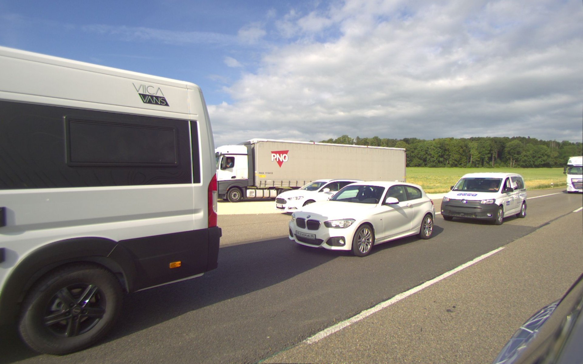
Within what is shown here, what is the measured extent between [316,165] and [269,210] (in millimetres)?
8406

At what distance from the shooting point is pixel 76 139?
413cm

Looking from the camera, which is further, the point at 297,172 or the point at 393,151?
the point at 393,151

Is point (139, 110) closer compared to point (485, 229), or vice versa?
point (139, 110)

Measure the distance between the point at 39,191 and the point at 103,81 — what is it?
41.8 inches

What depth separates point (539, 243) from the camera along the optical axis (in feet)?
22.9

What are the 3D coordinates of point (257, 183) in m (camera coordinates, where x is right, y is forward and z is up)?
(-2.00, 20.07, -0.36)

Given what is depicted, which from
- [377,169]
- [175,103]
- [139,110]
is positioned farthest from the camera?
[377,169]

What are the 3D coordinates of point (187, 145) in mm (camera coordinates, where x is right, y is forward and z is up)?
(-1068, 3205, 338)

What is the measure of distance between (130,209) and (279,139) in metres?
18.2

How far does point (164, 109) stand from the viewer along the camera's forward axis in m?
3.10

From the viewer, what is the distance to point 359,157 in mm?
23623

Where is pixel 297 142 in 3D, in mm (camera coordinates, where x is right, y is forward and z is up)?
(691, 21317, 2444)

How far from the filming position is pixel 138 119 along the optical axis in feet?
9.57

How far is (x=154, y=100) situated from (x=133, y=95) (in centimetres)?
19

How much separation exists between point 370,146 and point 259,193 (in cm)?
1001

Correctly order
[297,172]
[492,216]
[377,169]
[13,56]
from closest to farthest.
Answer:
[13,56] → [492,216] → [297,172] → [377,169]

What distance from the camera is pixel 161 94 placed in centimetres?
311

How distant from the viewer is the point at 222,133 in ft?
11.4

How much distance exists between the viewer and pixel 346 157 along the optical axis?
75.8 ft

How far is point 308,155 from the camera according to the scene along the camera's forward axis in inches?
854

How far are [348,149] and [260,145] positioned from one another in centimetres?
732

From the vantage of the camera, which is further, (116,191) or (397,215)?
(397,215)
